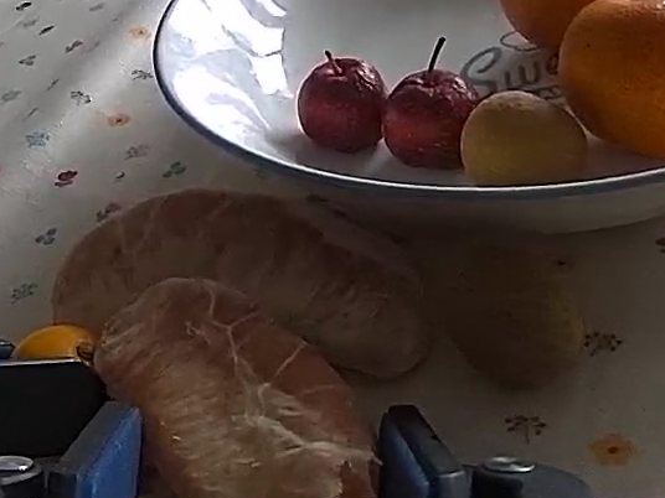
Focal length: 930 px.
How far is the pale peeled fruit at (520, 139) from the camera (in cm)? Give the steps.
Physical span ≈ 2.8 cm
Edge pixels: (462, 139), (587, 139)
Span in pixels = 587 - 462 = 125 px
Depth = focal length × physical span / span in pixels = 930 × 2.8 / 125 = 20.8 cm
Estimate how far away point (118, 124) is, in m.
0.30
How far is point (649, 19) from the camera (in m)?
0.19
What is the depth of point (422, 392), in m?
0.18
